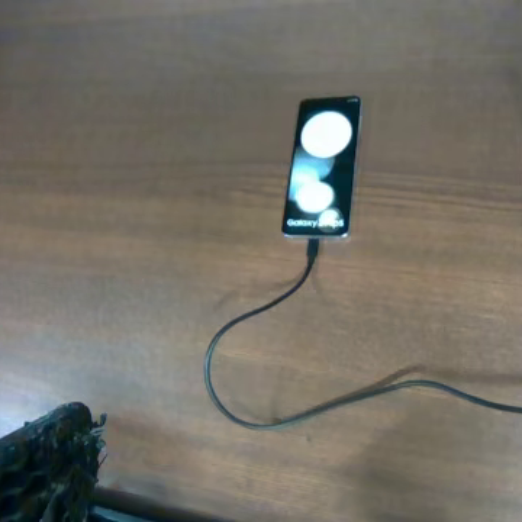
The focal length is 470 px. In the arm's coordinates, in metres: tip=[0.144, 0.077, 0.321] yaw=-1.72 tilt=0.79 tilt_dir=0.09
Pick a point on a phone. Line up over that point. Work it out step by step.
Phone: at (319, 187)
Going straight down, the gripper lands at: (415, 427)
Error right in the picture ~ -0.086 m
Error up in the picture ~ 0.237 m
Picture right, in the arm's axes = (cos(yaw), sin(yaw)) = (cos(-1.72), sin(-1.72)) = (-0.149, -0.989)
Picture up, in the arm's axes = (-sin(yaw), cos(yaw)) = (0.989, -0.149)
Move = error right * picture right + error up * picture up = -0.086 * (-0.149, -0.989) + 0.237 * (0.989, -0.149) = (0.247, 0.050) m
Goal = tip + move = (0.144, 0.077) + (0.247, 0.050) = (0.391, 0.127) m
Distance to move = sqrt(0.247**2 + 0.050**2) = 0.252 m
Lined up before the move (within 0.02 m)? 0.252 >= 0.02, so no
